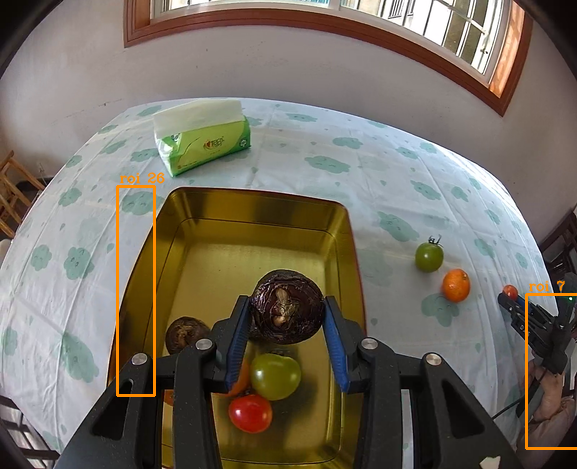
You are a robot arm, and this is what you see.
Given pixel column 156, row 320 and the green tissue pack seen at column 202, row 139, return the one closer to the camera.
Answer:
pixel column 156, row 320
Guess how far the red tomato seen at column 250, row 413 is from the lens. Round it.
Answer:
0.12m
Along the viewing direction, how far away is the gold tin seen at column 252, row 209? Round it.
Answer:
0.22m
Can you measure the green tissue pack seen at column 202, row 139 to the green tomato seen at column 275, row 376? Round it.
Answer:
0.29m
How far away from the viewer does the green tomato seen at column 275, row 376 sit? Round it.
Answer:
0.13m
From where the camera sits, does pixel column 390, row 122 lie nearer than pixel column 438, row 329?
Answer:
no
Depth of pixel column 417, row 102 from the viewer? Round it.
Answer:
0.57m
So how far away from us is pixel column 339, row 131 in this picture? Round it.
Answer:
0.41m
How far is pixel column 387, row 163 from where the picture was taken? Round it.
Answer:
0.36m
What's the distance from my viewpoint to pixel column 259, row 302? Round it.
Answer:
0.10m
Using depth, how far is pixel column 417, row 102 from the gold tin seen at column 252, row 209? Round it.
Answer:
0.78m
